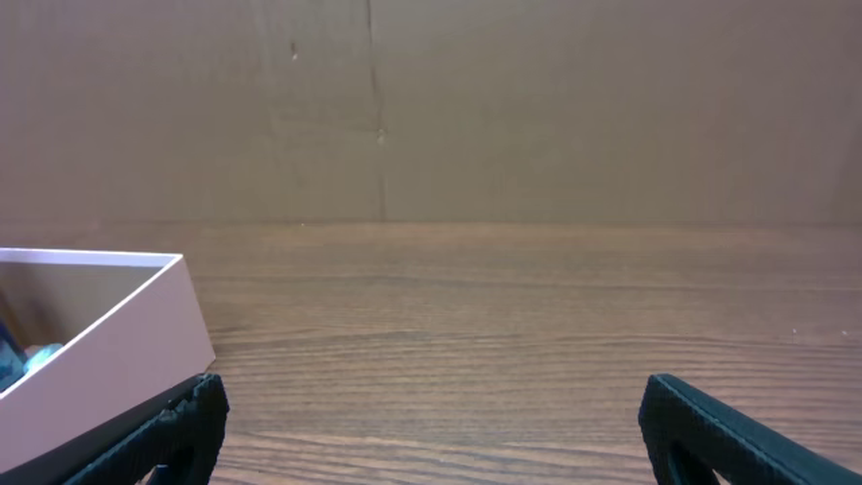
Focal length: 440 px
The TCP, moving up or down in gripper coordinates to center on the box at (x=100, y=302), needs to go 0.13 meters down.
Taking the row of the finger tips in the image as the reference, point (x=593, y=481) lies below it.
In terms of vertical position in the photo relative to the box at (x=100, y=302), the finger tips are further down.
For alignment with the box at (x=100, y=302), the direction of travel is left.
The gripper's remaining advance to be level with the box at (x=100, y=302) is 0.24 meters.
